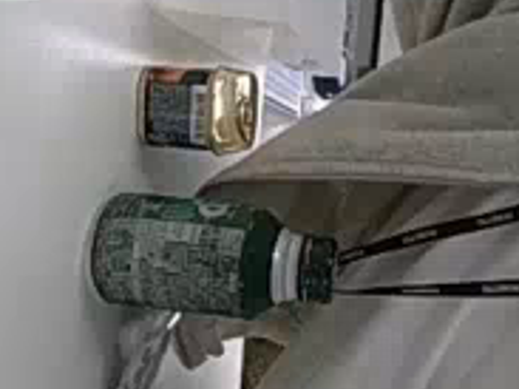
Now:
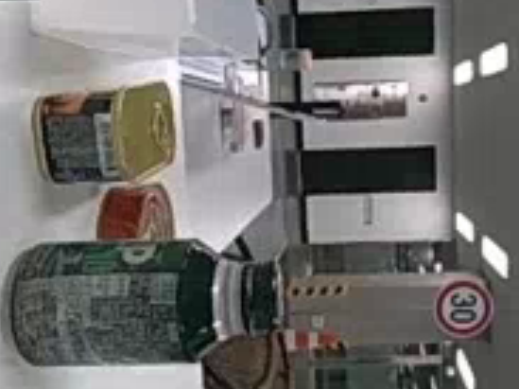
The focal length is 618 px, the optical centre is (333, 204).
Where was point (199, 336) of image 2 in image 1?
[256, 295]
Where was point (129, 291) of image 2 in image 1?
[199, 239]
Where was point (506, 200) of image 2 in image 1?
out of view
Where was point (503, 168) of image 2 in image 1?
out of view
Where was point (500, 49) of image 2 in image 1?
out of view
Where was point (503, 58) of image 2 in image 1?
out of view
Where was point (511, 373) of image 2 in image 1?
out of view
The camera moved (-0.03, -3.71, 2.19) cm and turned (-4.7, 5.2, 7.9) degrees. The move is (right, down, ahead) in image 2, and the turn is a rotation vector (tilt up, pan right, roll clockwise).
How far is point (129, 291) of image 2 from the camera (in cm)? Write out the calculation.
Same point in image 1: (199, 239)
Lens distortion: small
Corrected for the turn = (199, 239) rotated by (4.7, -5.2, -7.9) degrees = (142, 211)
Disparity in y = 211 - 291 = -80 px
Pixels from centre = 211 - 204 = 7 px
Depth = (focal length × move down - pixels from centre × move ahead) / disparity = (618 × (-3.71) - 7 × 2.19) / (-80) = (-2292.78 - 15.33) / (-80) = -2308.11 / (-80) = 28.9 cm
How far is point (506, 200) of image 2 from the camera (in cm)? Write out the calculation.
Same point in image 1: out of view, so can't triangulate
Depth by eye ≈ 657.9 cm
